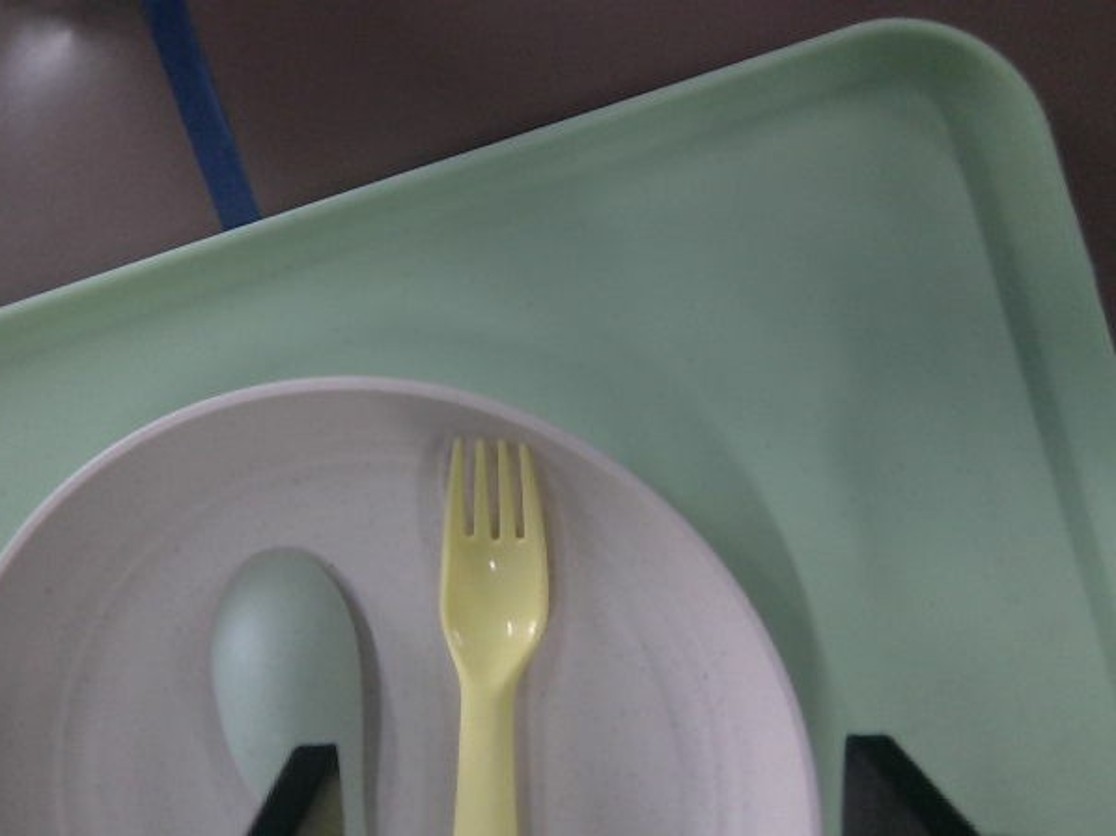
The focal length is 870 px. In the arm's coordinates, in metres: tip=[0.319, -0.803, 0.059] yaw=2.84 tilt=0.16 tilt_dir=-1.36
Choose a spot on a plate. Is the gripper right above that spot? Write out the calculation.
Plate: at (84, 773)
Where the gripper would land: (590, 698)
Offset right in the picture ≈ -0.123 m
Offset up in the picture ≈ -0.016 m
Picture right, in the arm's axes = (cos(yaw), sin(yaw)) = (cos(2.84), sin(2.84)) = (-0.955, 0.297)
Picture up, in the arm's axes = (-sin(yaw), cos(yaw)) = (-0.297, -0.955)
Move = offset right × picture right + offset up × picture up = -0.123 × (-0.955, 0.297) + (-0.016) × (-0.297, -0.955) = (0.122, -0.021) m
New position = tip + move = (0.319, -0.803) + (0.122, -0.021) = (0.441, -0.824) m
Length of the move = √(0.122² + (-0.021)²) = 0.124 m
Lined up (within 0.02 m)? 0.124 ≥ 0.02, so no
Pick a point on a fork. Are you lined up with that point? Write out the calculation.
Fork: at (495, 564)
Where the gripper would land: (590, 698)
Offset right in the picture ≈ -0.021 m
Offset up in the picture ≈ 0.033 m
Picture right, in the arm's axes = (cos(yaw), sin(yaw)) = (cos(2.84), sin(2.84)) = (-0.955, 0.297)
Picture up, in the arm's axes = (-sin(yaw), cos(yaw)) = (-0.297, -0.955)
Move = offset right × picture right + offset up × picture up = -0.021 × (-0.955, 0.297) + 0.033 × (-0.297, -0.955) = (0.010, -0.038) m
New position = tip + move = (0.319, -0.803) + (0.010, -0.038) = (0.329, -0.841) m
Length of the move = √(0.010² + (-0.038)²) = 0.039 m
Lined up (within 0.02 m)? 0.039 ≥ 0.02, so no
